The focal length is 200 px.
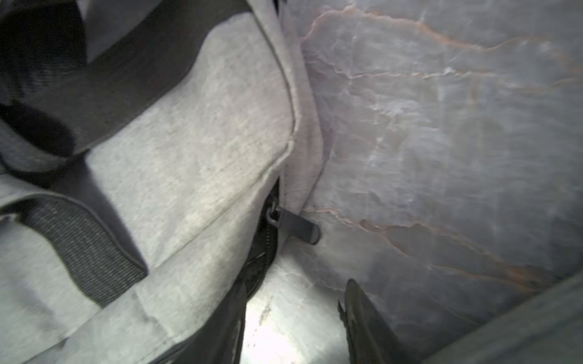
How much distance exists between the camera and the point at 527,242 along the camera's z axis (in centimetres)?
9.2

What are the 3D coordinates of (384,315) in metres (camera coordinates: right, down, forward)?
(0.048, 0.065, 0.104)

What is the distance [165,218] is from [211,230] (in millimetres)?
26

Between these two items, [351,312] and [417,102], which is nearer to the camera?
[351,312]

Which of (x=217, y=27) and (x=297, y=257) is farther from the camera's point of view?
(x=297, y=257)

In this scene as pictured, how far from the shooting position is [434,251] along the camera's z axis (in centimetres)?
10.2

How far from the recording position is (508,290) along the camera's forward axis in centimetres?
9.2

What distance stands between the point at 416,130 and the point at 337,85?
51 mm

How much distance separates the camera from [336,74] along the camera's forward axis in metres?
0.13

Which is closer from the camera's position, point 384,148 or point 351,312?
point 351,312

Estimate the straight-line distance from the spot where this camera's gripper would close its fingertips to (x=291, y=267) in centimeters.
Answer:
2.4

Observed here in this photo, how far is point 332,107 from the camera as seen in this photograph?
0.12 metres

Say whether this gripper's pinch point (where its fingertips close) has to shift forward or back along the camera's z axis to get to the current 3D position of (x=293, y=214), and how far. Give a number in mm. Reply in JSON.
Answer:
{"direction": "forward", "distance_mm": 20}

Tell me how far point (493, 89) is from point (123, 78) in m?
0.18

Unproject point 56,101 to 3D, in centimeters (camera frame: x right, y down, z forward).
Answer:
(-11.1, -3.5, 9.7)

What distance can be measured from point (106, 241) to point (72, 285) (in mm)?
32

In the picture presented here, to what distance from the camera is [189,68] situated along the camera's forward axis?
0.09 m

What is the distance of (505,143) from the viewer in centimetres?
9.9

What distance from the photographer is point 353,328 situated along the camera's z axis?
0.08 meters

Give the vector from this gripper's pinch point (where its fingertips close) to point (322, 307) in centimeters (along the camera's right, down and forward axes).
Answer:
(1.7, 1.4, 1.7)

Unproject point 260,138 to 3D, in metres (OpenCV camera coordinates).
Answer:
(-0.013, -0.017, 0.089)

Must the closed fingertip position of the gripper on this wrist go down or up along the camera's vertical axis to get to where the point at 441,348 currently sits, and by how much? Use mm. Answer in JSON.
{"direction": "down", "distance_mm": 24}

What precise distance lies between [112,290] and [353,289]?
12.0 centimetres

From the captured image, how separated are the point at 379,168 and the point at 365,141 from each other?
0.053 ft

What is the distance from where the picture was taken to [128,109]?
0.10 m
